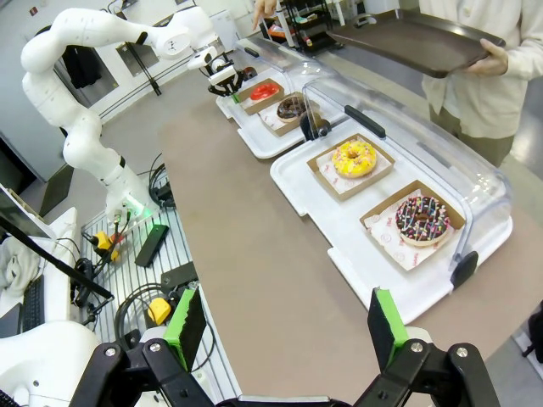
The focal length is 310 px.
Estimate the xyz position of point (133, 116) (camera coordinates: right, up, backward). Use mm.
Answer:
(-1801, 1227, -3602)

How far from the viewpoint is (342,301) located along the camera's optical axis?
1.576 feet

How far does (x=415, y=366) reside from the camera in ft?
0.262

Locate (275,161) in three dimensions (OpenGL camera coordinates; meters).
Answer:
(0.008, 0.121, -0.748)

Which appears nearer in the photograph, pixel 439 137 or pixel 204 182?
pixel 439 137

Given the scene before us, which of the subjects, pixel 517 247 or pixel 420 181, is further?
pixel 420 181

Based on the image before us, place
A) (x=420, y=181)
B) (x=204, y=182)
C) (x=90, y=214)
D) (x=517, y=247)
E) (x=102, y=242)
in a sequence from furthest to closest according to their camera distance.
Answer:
(x=90, y=214) → (x=102, y=242) → (x=204, y=182) → (x=420, y=181) → (x=517, y=247)

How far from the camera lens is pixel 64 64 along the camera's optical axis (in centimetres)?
304.6

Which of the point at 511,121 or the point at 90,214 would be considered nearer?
the point at 511,121

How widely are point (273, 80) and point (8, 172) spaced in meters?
4.734

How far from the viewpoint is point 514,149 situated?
1474 mm

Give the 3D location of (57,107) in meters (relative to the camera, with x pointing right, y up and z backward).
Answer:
(-0.622, 0.301, -0.703)

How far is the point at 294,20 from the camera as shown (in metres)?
2.797

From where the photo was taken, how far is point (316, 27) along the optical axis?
2.955 m

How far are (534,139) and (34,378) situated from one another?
2.440 metres

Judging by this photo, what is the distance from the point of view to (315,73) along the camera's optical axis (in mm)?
614

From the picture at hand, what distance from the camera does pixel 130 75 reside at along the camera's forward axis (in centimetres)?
367.4

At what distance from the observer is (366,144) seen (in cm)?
63.0

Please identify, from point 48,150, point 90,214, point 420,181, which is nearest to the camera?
point 420,181

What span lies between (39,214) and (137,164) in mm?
1721

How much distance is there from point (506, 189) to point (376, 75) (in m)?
2.473

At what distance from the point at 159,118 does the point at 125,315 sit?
291.6 centimetres

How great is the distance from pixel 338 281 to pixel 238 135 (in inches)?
21.52
